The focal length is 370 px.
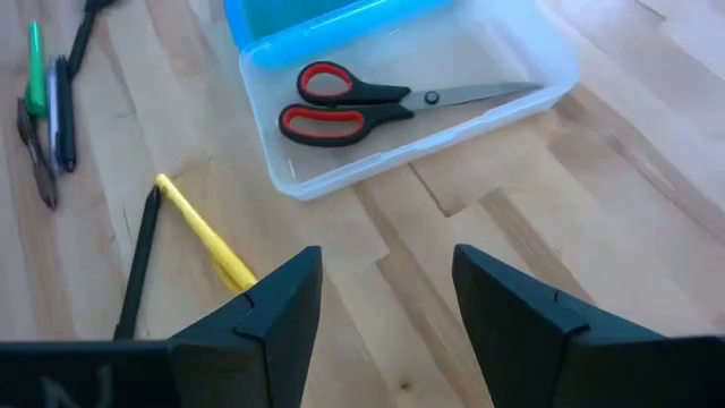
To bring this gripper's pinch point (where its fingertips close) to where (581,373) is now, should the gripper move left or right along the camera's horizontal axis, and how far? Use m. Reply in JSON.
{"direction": "right", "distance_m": 0.023}

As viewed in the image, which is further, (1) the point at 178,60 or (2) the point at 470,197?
(1) the point at 178,60

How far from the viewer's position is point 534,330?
6.8cm

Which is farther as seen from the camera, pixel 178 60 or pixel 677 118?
pixel 178 60

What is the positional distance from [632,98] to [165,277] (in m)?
0.360

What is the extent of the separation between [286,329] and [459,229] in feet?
0.638

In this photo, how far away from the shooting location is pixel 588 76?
0.274 meters

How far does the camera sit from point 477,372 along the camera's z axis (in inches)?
8.38

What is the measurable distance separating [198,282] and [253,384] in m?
0.230

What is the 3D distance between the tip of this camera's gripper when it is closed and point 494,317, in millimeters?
33

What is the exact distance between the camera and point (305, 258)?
0.308ft

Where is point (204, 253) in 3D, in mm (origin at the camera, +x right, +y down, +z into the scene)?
(-114, 36, 267)

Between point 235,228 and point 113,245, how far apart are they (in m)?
0.099

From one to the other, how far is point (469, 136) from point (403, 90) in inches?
2.41

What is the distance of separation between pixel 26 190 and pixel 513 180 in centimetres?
39.7

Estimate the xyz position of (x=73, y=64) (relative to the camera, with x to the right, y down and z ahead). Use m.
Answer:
(-0.286, -0.138, 0.361)

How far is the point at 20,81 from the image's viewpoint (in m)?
0.368

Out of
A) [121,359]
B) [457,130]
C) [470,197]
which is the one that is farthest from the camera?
[470,197]

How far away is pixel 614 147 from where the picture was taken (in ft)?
0.824

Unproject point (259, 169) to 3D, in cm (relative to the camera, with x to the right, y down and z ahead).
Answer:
(-7.9, -2.7, 28.7)

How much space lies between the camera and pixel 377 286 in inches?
9.45

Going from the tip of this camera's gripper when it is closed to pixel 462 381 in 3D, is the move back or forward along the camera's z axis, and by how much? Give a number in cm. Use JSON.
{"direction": "forward", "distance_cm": 10.3}

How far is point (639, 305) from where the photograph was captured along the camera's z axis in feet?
0.698

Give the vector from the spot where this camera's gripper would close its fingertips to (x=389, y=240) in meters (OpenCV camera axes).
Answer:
(0.007, 0.006, 0.141)

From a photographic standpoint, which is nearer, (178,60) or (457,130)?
(457,130)

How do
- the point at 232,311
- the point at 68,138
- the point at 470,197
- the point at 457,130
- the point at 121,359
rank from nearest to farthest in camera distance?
the point at 121,359, the point at 232,311, the point at 457,130, the point at 470,197, the point at 68,138

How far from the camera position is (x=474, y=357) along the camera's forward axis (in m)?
0.216
